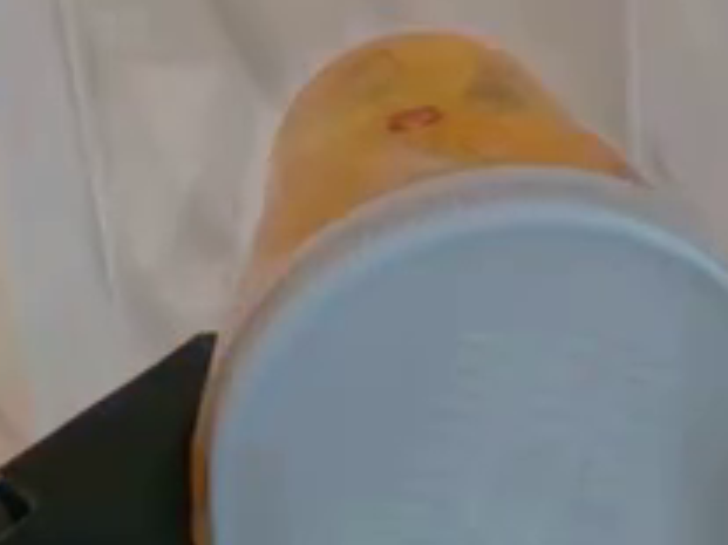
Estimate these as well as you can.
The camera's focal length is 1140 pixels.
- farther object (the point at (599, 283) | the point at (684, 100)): point at (684, 100)
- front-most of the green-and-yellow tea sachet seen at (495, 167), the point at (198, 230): not visible
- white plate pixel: not in the image
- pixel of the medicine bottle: (490, 406)
